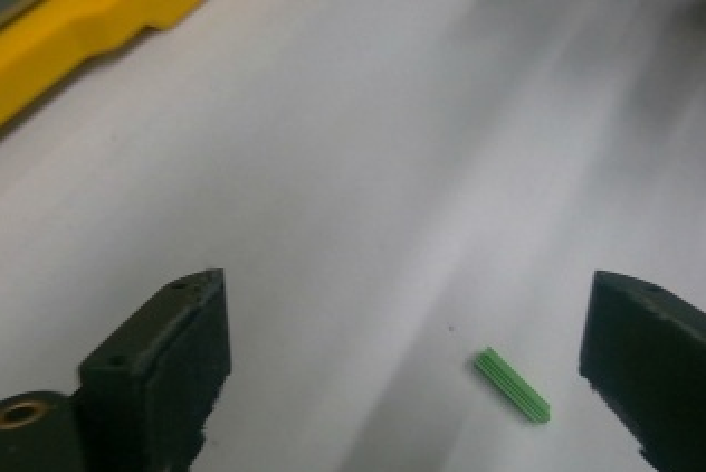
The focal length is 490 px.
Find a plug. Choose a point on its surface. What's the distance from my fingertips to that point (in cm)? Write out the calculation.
Where the fingertips would meet: at (405, 300), depth ≈ 11.4 cm
Plug: at (510, 388), depth ≈ 14.0 cm
Ahead = object depth − fingertip depth = 14.0 − 11.4 = 2.6 cm
Right of the fingertips ≈ 3.2 cm
Down from the fingertips ≈ 2.7 cm
Straight-line distance = √(ahead² + right² + down²) = √(2.6² + 3.2² + 2.7²) = 4.9 cm
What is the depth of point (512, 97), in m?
0.192
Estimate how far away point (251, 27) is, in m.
0.191
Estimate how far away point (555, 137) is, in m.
0.186
